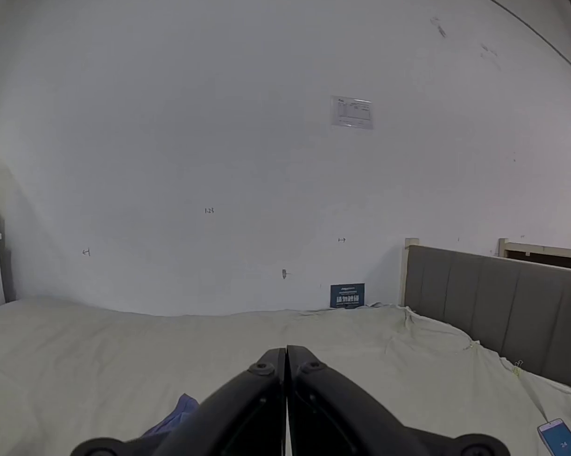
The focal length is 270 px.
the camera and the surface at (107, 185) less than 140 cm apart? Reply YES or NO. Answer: YES.
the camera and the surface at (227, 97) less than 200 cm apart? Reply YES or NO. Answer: YES.
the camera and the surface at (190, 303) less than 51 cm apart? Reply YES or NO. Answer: NO.
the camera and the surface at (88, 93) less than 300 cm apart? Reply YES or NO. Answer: YES.
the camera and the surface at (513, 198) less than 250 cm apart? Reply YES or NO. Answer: YES.
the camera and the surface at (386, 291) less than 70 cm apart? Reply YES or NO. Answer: NO.
